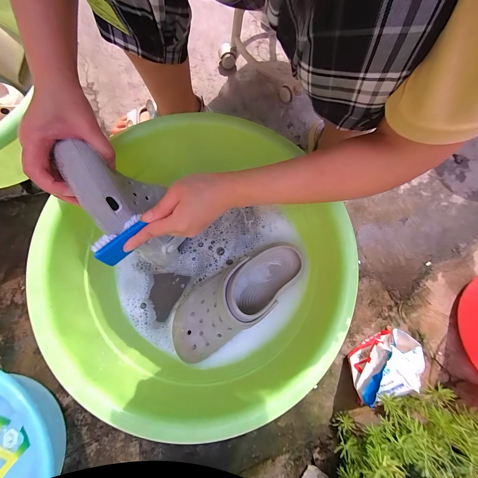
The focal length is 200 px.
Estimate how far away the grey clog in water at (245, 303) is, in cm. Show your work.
Edges: (172, 342), (299, 252)
Actual size ≈ 26.8 cm
Apparent size = √((299 − 172)² + (342 − 252)²) = 156 px
Distance from the camera = focal length × actual size ÷ apparent size = 200 × 26.8 ÷ 156 = 34.4 cm
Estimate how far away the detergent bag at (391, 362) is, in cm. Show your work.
Edges: (351, 376), (423, 354)
Actual size ≈ 14.6 cm
Apparent size = √((423 − 351)² + (376 − 354)²) = 75 px
Distance from the camera = focal length × actual size ÷ apparent size = 200 × 14.6 ÷ 75 = 38.9 cm
